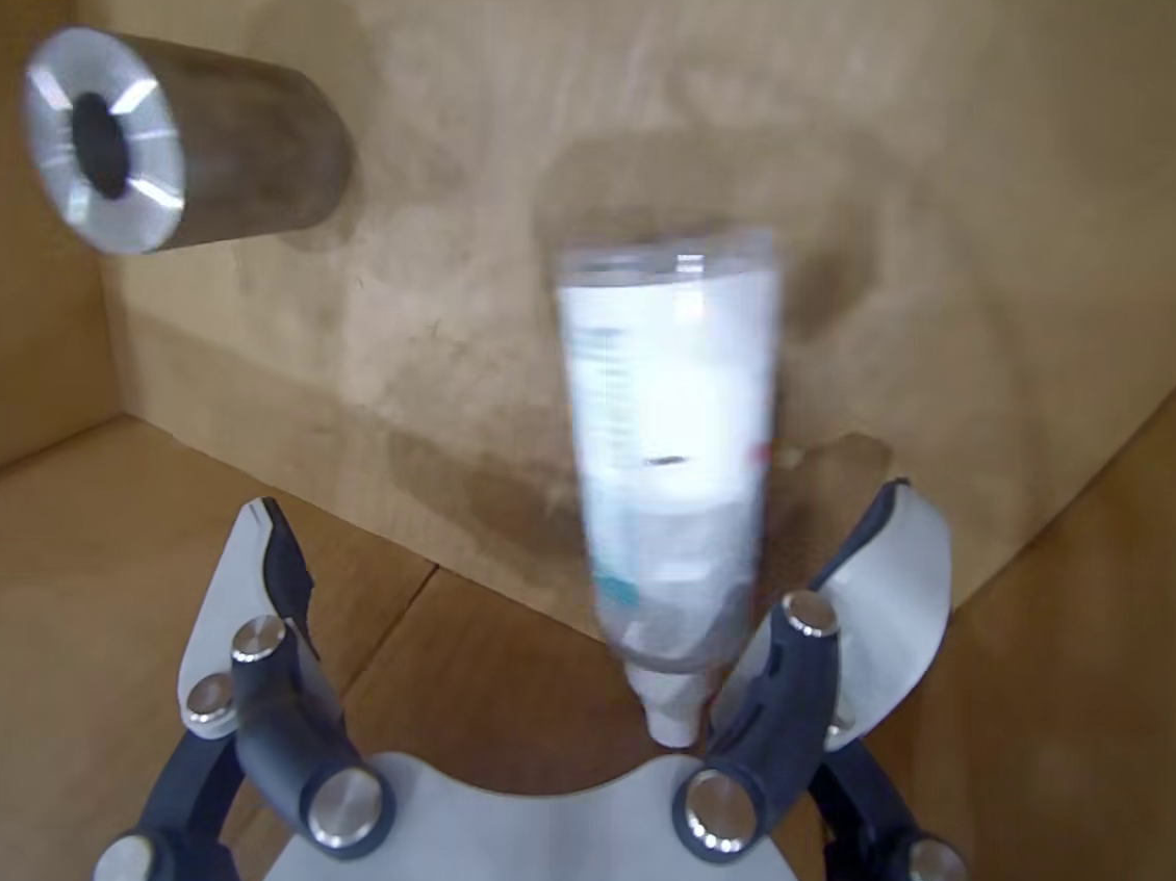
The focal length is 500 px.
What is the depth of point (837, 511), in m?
0.127
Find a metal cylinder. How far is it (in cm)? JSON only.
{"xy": [158, 146], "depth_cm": 8.5}
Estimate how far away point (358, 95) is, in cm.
11.2
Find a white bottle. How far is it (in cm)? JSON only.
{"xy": [671, 329], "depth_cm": 8.4}
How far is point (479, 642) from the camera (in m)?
0.161
